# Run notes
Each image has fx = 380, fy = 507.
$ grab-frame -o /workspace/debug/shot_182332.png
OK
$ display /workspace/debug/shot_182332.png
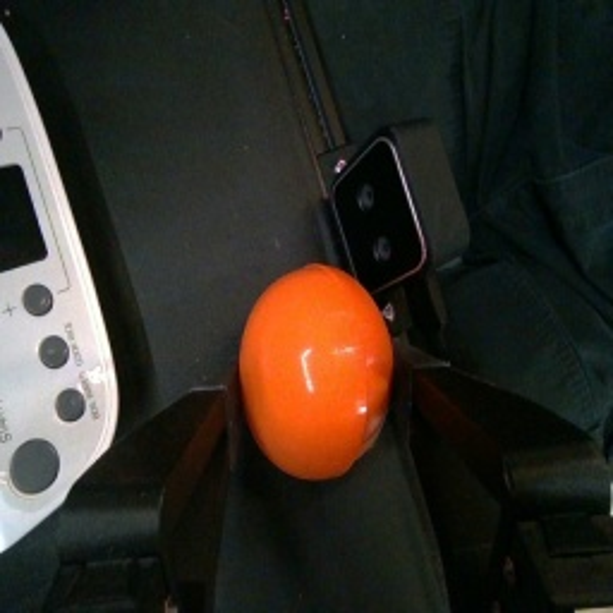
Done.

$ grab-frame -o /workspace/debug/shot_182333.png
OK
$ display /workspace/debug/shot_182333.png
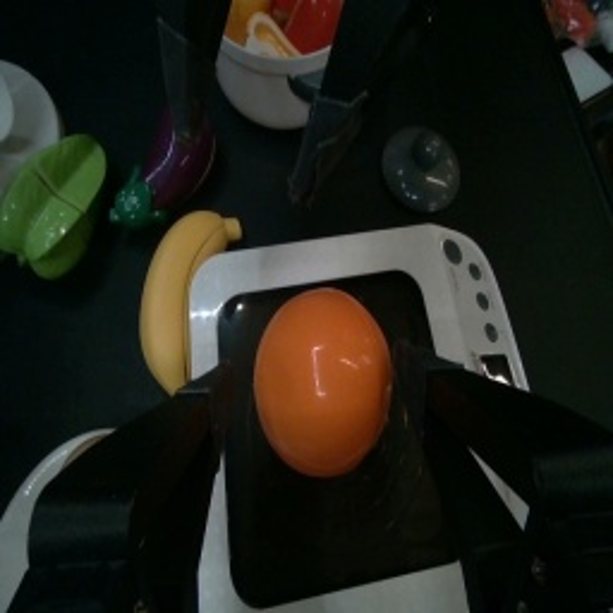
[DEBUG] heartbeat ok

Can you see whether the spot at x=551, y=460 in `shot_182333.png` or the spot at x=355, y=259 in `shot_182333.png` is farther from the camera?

That's the spot at x=355, y=259 in `shot_182333.png`.

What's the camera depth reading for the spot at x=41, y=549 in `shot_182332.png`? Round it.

Roughly 5 in.

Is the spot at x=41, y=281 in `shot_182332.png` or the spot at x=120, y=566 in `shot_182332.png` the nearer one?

The spot at x=120, y=566 in `shot_182332.png` sits closer.

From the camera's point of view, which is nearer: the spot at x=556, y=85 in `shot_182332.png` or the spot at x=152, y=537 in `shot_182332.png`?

The closer one is the spot at x=152, y=537 in `shot_182332.png`.

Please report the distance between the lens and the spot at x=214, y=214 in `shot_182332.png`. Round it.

Approximately 7 in.

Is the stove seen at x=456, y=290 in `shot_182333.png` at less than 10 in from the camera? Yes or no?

Yes

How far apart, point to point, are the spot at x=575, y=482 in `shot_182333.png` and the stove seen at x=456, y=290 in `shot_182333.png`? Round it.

That's roughly 5 in.

